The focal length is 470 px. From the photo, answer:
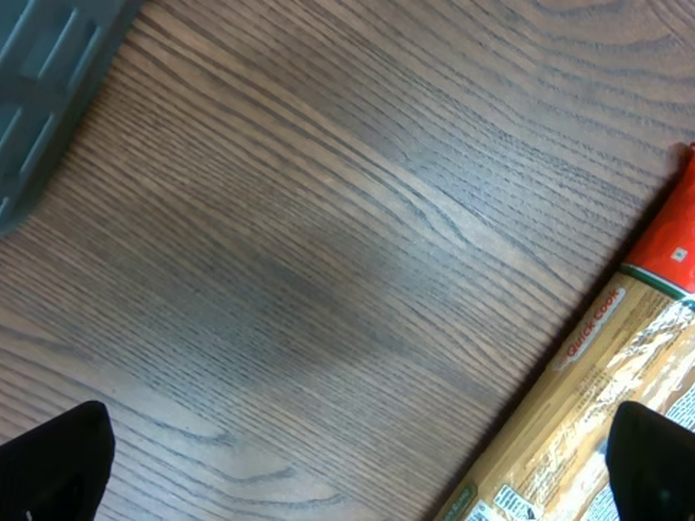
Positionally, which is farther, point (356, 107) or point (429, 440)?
point (429, 440)

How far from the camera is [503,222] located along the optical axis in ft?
0.767

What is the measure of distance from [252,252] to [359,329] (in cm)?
6.6

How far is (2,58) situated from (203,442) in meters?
0.188

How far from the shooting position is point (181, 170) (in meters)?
0.224

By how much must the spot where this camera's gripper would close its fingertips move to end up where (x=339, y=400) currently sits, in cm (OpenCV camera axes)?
(-0.5, 3.8, 14.8)

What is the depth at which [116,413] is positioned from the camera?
239 millimetres

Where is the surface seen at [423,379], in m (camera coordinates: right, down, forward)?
(0.039, 0.062, 0.244)

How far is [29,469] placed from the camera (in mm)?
70

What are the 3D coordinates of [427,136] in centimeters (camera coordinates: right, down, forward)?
(3.9, -6.0, 22.6)

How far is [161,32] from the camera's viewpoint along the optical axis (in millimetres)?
215

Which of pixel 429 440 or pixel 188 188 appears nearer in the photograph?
pixel 188 188

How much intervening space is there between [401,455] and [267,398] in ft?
0.255

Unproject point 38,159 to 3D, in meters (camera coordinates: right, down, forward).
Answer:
(-0.136, -0.044, 0.207)

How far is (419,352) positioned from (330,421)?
0.192 feet

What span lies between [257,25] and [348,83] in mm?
49

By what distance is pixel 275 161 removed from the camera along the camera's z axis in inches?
8.86

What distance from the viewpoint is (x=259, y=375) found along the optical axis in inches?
9.42

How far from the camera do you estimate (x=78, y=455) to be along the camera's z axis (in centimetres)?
8.2

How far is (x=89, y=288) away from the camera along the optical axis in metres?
0.230

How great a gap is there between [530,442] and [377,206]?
0.138 m

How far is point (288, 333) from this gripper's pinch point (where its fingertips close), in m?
0.145

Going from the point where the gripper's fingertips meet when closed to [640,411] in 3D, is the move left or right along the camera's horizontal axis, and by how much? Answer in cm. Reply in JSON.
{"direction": "right", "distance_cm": 5.3}

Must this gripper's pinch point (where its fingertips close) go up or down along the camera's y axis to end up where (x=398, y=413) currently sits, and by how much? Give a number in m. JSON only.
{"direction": "down", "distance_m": 0.046}
